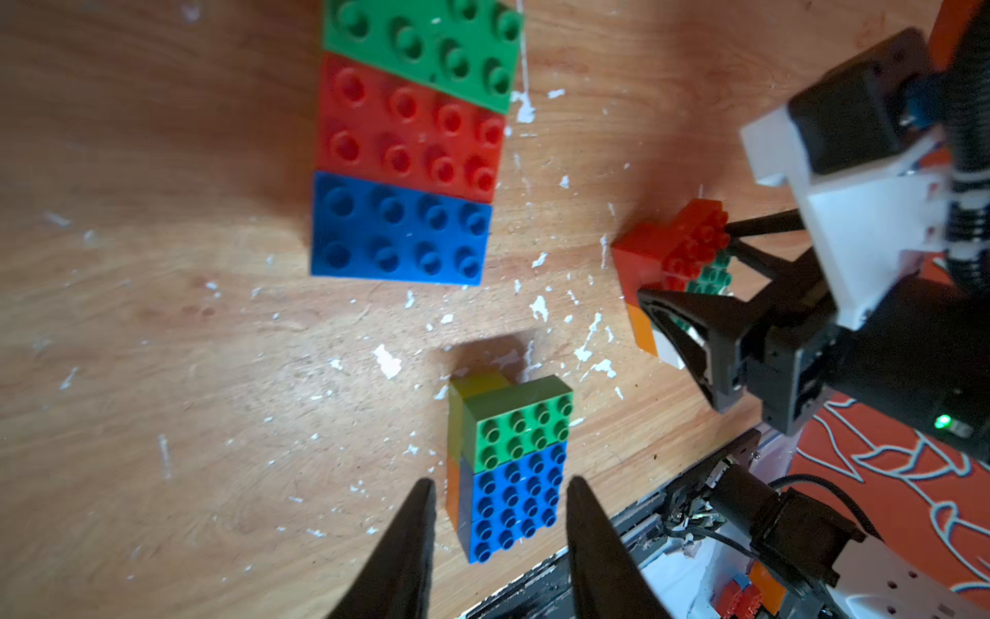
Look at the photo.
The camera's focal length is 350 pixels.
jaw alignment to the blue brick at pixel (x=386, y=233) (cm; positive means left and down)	[4.0, -5.3]
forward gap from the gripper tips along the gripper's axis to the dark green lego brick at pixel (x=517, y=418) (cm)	7.5
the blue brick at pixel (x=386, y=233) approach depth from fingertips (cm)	5.7
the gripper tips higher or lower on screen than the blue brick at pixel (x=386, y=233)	lower
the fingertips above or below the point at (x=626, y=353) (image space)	below
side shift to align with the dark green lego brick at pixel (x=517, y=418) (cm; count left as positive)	-0.9
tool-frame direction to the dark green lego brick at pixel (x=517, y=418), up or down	down
